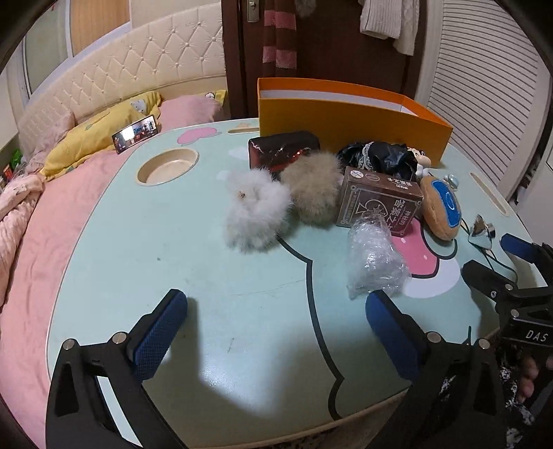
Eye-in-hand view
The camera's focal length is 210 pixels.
[request] Let me know the depth of the brown card box located at (378, 204). Report lengths in inches. Answer in JSON.
[reply] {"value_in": 5.1}
[request] i need the depth for the beige pompom located at (316, 193)
Report lengths in inches. Answer in JSON.
[reply] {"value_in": 5.3}
[request] How much distance separates the camera from the phone located at (136, 133)? Report lengths in inches. Answer in JSON.
[reply] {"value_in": 20.0}
[request] which one is more distant the white pompom located at (254, 214) or the dark red pouch located at (281, 154)
Answer in JSON.
[reply] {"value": "dark red pouch"}
[request] I'd like the distance from the camera to the open orange box located at (348, 114). Report lengths in inches. Answer in JSON.
[reply] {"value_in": 6.8}
[request] How far back from the lens is the pale green table located at (172, 263)? Report lengths in inches. Answer in JSON.
[reply] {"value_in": 5.2}
[request] How far into the scene is the surface at (186, 104), counting from the camera? Report lengths in inches. Answer in JSON.
[reply] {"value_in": 24.3}
